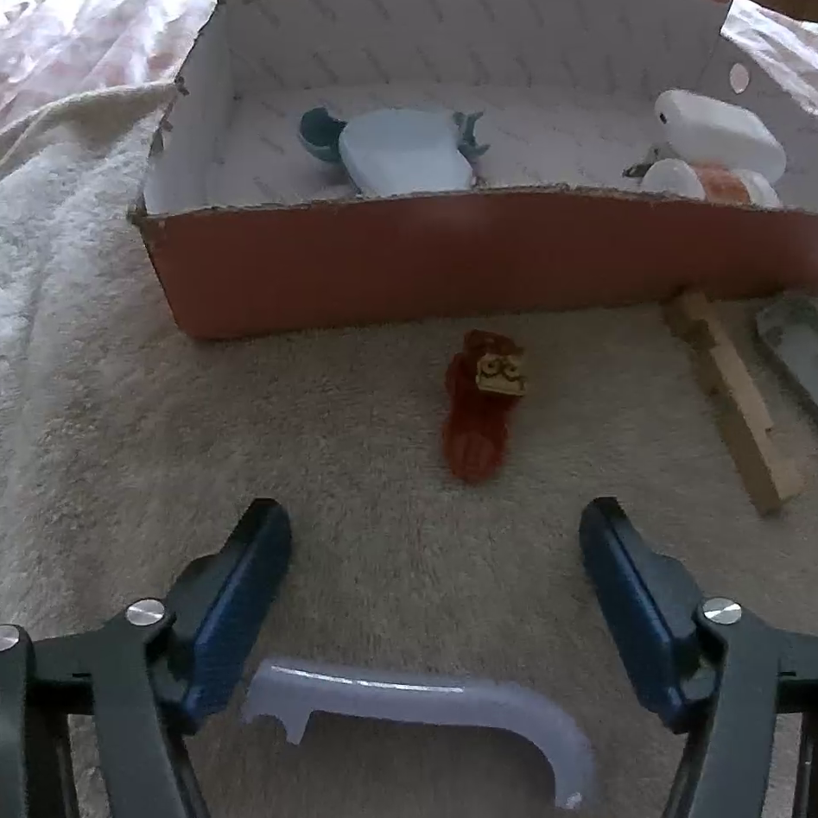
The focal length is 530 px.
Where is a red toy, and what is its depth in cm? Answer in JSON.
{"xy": [481, 410], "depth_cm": 13.4}
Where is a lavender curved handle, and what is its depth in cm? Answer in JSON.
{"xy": [421, 713], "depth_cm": 8.3}
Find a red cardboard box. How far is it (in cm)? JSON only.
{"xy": [507, 255], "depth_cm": 14.0}
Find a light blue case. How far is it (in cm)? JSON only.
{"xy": [408, 155], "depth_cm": 16.7}
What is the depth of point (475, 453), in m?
0.131
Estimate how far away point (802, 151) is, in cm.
20.8
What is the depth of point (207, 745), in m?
0.087
